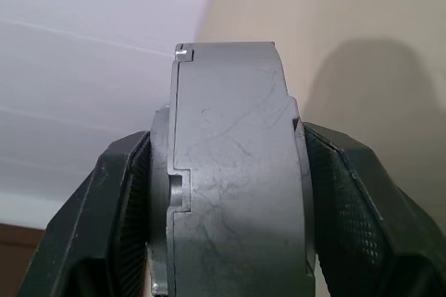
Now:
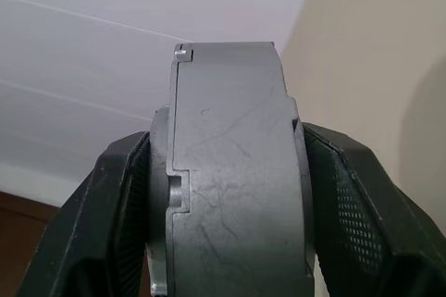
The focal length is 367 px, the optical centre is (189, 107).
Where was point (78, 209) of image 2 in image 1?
on the gripper
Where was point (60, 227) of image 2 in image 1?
on the gripper
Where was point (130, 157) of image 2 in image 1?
on the gripper
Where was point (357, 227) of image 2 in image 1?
on the gripper
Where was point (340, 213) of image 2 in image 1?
on the gripper
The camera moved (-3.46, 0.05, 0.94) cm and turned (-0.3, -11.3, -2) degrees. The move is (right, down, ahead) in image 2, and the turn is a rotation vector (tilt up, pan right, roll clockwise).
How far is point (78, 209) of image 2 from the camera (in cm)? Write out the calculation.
Match in image 1: it moves with the camera, so can't triangulate
Depth by eye ≈ 6.5 cm
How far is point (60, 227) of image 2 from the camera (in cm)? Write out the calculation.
Match in image 1: it moves with the camera, so can't triangulate
Depth by eye ≈ 6.2 cm
